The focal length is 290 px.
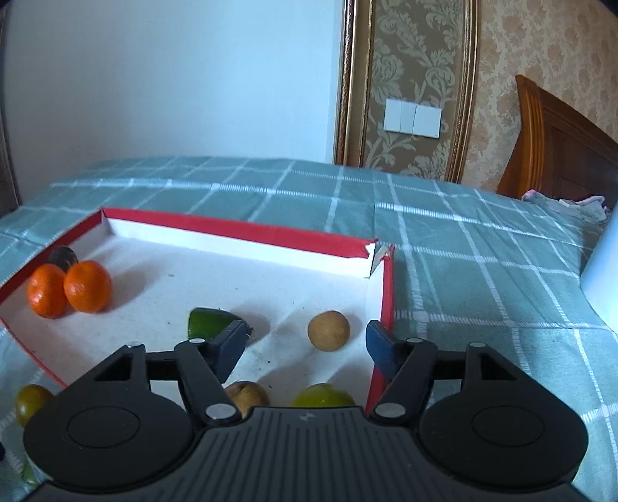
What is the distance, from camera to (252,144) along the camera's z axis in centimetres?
77.1

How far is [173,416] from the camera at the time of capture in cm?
5.1

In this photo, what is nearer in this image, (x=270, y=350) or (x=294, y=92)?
(x=270, y=350)

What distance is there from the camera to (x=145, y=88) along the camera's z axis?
24.93 inches

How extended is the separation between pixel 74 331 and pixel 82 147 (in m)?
0.870

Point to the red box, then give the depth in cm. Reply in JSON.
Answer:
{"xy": [240, 228], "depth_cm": 24.7}

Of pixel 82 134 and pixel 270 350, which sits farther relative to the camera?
pixel 82 134

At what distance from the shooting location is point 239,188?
40.7 cm

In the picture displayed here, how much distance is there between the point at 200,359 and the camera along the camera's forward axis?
0.257ft

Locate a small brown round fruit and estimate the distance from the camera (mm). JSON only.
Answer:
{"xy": [329, 331], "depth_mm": 170}

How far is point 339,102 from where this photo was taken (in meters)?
0.640

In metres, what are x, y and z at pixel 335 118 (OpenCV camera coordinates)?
(0.073, -0.354, 0.671)

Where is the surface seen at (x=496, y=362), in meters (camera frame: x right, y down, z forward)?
(0.060, 0.033, 0.072)

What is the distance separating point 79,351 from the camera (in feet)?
0.502

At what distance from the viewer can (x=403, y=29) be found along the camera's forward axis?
0.538 metres

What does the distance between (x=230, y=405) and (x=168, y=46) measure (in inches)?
35.09

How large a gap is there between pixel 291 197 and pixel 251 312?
21.8 cm

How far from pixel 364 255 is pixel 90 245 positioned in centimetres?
29.0

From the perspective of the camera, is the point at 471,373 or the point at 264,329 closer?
the point at 471,373

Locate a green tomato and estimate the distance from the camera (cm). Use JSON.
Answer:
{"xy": [323, 398], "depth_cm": 12.0}
